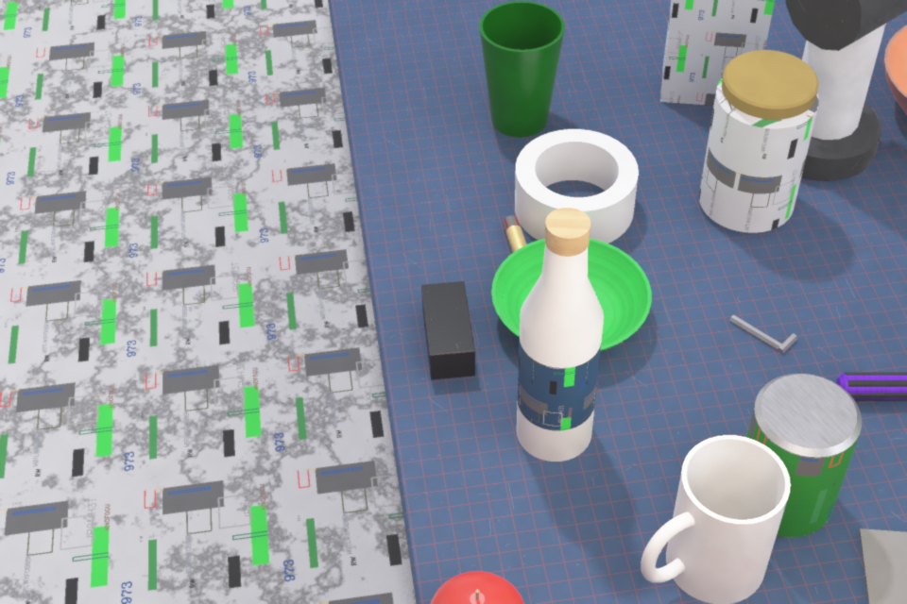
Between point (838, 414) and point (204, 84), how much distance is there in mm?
1721

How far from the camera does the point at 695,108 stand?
1321 mm

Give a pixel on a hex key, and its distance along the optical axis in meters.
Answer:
(763, 336), 1.109 meters

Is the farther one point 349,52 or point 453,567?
point 349,52

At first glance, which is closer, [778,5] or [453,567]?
[453,567]

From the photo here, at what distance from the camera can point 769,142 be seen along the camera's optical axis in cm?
111.3

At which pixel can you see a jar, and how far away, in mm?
(759, 141), 1114 mm

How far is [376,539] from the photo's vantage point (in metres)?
1.751

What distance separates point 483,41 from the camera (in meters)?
1.227

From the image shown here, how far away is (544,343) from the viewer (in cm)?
93.3

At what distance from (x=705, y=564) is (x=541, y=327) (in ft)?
0.654

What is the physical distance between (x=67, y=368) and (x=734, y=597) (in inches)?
50.48

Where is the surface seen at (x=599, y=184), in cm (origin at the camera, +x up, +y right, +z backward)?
(11.1, 13.7, -124.3)

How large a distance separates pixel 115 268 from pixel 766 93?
1.281 m

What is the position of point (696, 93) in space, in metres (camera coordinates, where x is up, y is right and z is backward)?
(0.207, 0.242, -1.314)

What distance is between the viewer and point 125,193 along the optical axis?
2214 mm

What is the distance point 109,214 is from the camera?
218.0 cm

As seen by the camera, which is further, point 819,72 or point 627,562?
point 819,72

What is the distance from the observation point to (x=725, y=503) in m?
0.973
